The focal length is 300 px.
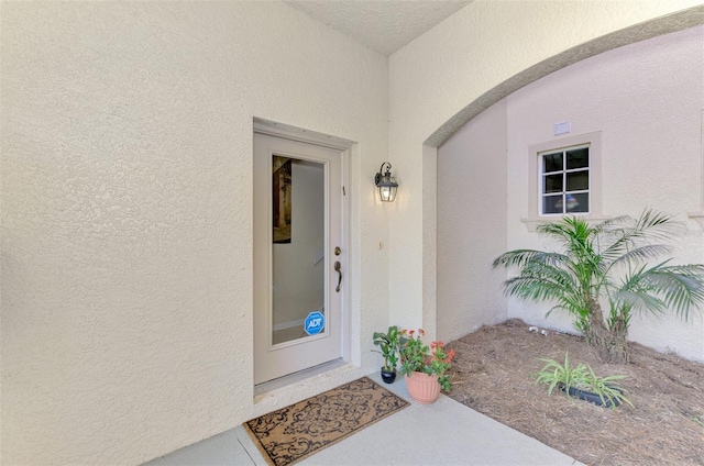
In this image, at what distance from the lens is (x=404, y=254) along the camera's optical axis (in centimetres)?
305

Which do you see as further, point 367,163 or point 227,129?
point 367,163

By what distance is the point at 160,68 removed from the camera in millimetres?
1945

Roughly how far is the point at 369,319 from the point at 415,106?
219 centimetres

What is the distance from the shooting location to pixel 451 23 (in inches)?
105

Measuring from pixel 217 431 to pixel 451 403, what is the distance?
1.85 metres

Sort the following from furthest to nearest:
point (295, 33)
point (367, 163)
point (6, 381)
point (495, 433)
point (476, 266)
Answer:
point (476, 266) → point (367, 163) → point (295, 33) → point (495, 433) → point (6, 381)

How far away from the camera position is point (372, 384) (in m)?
2.80

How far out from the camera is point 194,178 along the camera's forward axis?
207cm

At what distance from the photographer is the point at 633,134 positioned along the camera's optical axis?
3.44 m

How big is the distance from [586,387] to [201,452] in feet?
10.2

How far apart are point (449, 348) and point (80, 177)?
3.70 m

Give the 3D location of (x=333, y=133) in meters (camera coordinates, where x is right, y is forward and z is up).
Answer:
(-0.17, 2.75, 0.92)

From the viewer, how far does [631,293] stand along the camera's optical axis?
8.63 feet

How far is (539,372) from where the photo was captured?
2.99m

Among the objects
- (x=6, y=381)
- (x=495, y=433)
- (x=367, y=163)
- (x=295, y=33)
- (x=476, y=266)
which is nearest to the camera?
(x=6, y=381)

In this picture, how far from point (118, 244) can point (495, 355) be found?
3.68m

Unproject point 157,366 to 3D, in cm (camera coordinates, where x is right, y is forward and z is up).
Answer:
(-127, 194, -87)

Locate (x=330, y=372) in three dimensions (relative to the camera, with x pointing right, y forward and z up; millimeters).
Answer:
(-201, 2787, -1304)

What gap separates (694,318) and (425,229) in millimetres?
3078

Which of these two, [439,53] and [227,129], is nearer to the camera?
[227,129]

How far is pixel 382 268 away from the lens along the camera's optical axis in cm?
313

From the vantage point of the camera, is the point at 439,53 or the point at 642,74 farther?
the point at 642,74
